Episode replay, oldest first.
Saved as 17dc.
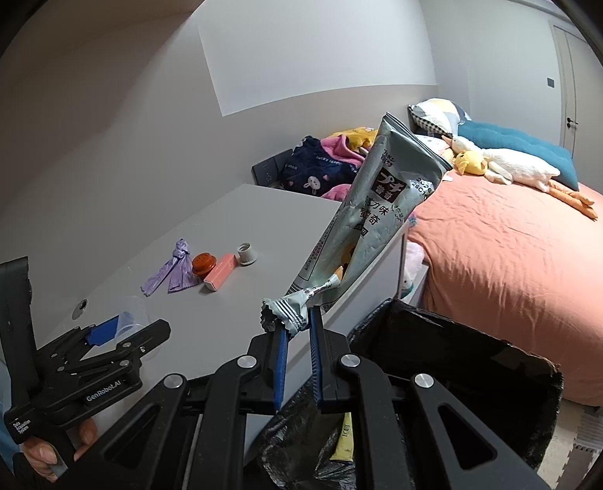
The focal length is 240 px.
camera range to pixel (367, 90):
1020 millimetres
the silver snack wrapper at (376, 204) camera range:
124 millimetres
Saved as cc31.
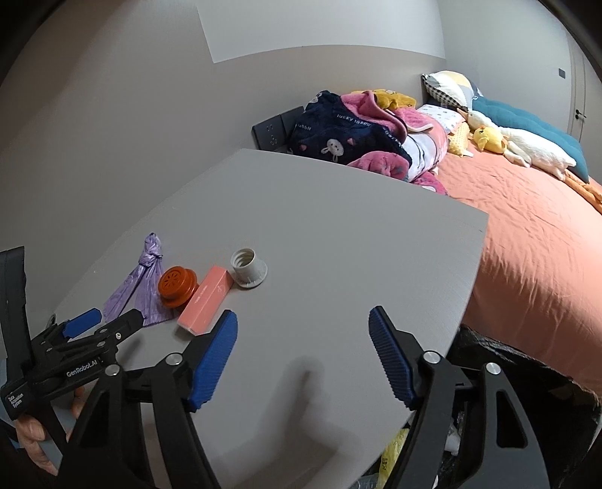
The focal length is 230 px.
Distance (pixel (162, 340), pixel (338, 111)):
545 millimetres
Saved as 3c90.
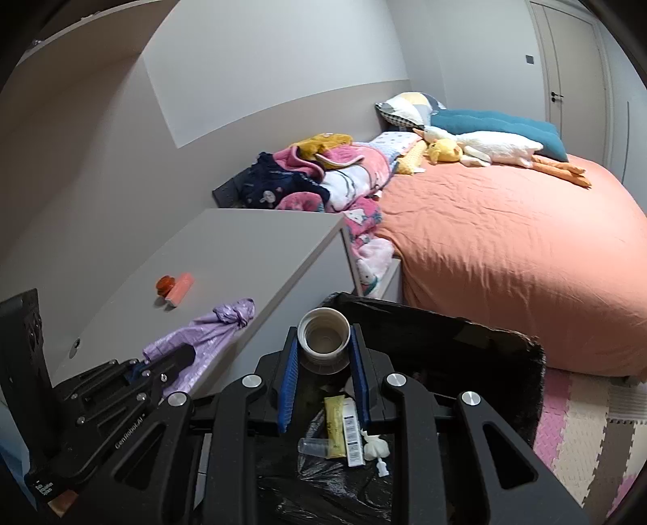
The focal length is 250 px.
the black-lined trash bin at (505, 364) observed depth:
282 millimetres
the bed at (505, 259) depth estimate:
632 millimetres
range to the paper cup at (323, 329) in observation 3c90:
118 millimetres
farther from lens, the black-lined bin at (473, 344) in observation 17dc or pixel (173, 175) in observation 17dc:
pixel (173, 175) in observation 17dc
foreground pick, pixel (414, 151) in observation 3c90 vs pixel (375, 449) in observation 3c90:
pixel (375, 449) in observation 3c90
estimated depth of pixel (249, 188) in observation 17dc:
662 millimetres
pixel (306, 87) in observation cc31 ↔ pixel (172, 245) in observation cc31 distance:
553 millimetres
